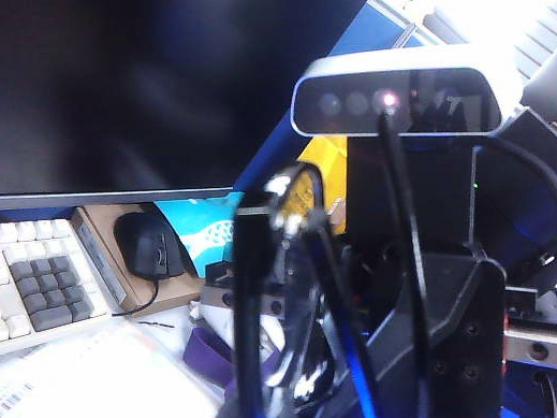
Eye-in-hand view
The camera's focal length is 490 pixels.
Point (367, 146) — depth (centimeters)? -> 18.3 centimeters.
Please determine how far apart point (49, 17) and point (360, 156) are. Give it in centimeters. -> 22.0 centimeters.
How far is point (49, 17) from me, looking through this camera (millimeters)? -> 297 millimeters.
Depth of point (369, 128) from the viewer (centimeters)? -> 16.5 centimeters.
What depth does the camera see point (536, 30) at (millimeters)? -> 2345 millimeters.
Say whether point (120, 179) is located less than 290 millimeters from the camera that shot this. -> No.
